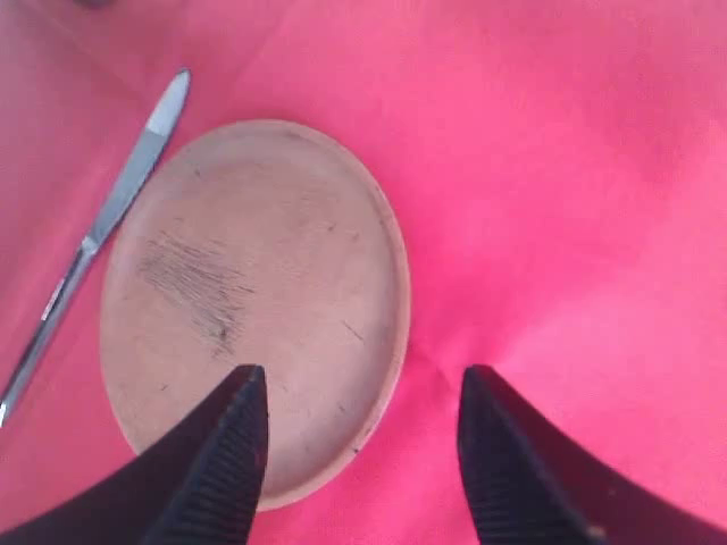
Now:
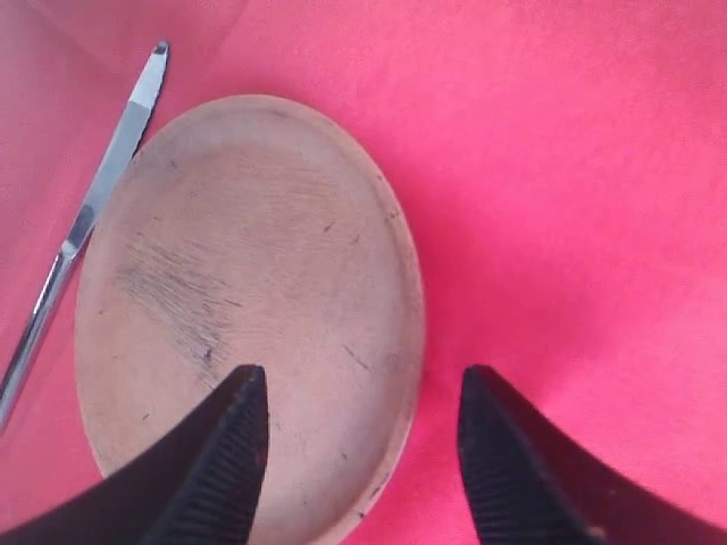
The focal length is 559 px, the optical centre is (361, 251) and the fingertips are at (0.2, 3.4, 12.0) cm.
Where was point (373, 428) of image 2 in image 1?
[366, 385]
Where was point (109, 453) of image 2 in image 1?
[131, 418]
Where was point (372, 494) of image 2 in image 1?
[364, 434]
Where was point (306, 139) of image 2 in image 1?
[315, 156]
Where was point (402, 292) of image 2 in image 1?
[393, 279]
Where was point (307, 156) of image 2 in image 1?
[315, 170]
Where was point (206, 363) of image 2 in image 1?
[221, 341]
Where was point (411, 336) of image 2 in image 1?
[400, 314]
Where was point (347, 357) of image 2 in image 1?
[345, 330]
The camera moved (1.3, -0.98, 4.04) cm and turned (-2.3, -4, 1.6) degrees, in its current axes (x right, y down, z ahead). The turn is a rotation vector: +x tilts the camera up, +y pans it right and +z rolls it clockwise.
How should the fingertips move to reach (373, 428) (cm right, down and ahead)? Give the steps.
Match in image 1: (366, 385)
Lens distortion: small
Without the rotation = (366, 385) rotated by (2.3, 4, -1.6) degrees = (408, 361)
Shift in y = 361 - 428 = -67 px
Pixels from centre = 361 - 251 = 110 px
Depth = (focal length * move down - pixels from centre * move ahead) / shift = (559 * (-0.98) - 110 * 4.04) / (-67) = (-547.82 - 444.4) / (-67) = -992.22 / (-67) = 14.8 cm
Right of the camera = (x - centre x) * depth / focal length = (373 - 361) * 14.8 / 559 = 0.3 cm
Down from the camera = (y - centre y) * depth / focal length = (428 - 251) * 14.8 / 559 = 4.7 cm
From the fingertips = (right, down, depth) - fingertips = (0.3, 4.7, 14.8) - (0.2, 3.4, 12.0) = (0.1, 1.3, 2.8) cm
Would closing now pinch that exact spot? no
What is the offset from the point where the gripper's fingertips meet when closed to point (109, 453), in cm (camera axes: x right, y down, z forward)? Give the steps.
Match in image 1: (131, 418)
Lens distortion: small
Without the rotation = (131, 418) rotated by (2.3, 4, -1.6) degrees = (182, 396)
Shift in x = 182 - 109 = 73 px
Pixels from centre = 182 - 361 = -179 px
Depth = (focal length * move right - pixels from centre * move ahead) / shift = (559 * 1.3 - (-179) * 4.04) / 73 = (726.7 - (-723.16)) / 73 = 1449.86 / 73 = 19.9 cm
Right of the camera = (x - centre x) * depth / focal length = (109 - 361) * 19.9 / 559 = -9.0 cm
Down from the camera = (y - centre y) * depth / focal length = (453 - 251) * 19.9 / 559 = 7.2 cm
From the fingertips = (right, down, depth) - fingertips = (-9.0, 7.2, 19.9) - (0.2, 3.4, 12.0) = (-9.2, 3.8, 7.9) cm
Would closing now pinch that exact spot? no
